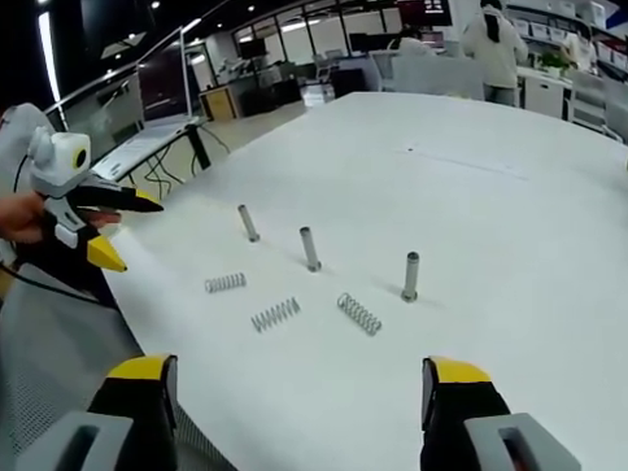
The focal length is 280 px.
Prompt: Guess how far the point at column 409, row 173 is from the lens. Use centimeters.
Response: That's 47 cm.

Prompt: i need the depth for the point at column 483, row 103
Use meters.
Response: The camera is 0.79 m from the point at column 483, row 103.

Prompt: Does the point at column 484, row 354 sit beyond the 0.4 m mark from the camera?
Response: no

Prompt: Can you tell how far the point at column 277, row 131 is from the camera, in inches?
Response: 33 in or so.

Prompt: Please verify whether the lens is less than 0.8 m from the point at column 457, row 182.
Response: yes

